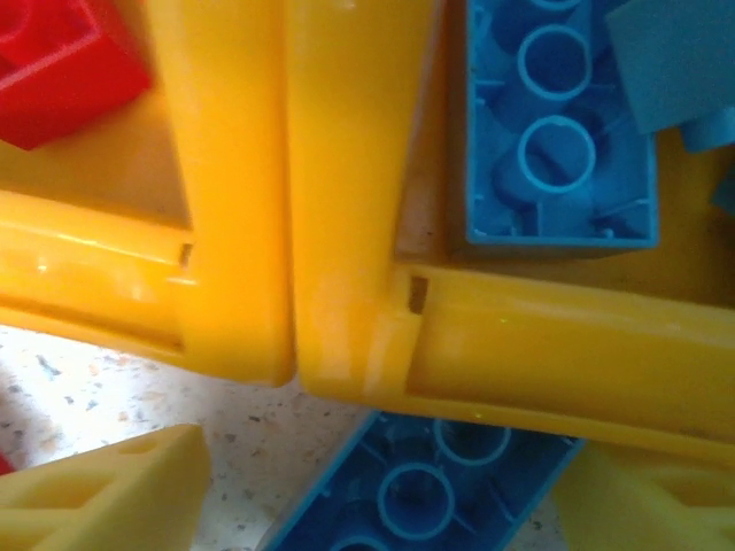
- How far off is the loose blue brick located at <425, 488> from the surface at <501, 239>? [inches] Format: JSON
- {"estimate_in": 1.8}
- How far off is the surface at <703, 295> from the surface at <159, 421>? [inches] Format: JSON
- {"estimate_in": 4.8}
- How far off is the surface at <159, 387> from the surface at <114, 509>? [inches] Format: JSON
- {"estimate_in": 1.7}
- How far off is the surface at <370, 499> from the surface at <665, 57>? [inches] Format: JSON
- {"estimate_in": 3.3}
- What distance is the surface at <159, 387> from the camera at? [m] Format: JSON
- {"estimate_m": 0.102}
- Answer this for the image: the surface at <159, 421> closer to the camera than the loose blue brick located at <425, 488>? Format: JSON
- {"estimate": false}
